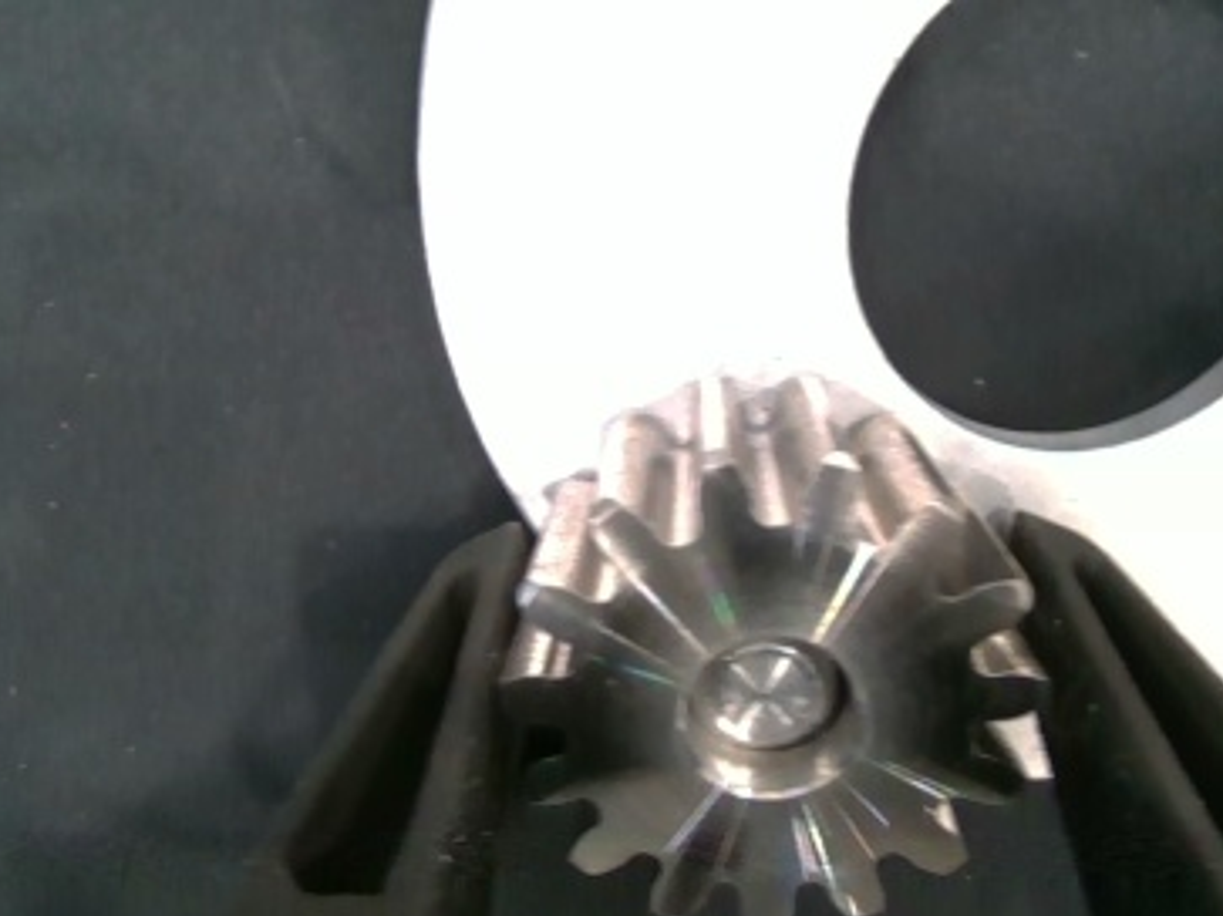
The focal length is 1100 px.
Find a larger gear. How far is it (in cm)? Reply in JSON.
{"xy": [769, 702], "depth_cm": 10.2}
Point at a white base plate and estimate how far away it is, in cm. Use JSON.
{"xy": [682, 203], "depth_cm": 11.3}
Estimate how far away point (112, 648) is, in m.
0.148
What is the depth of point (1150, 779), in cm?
8.5
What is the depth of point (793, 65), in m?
0.108
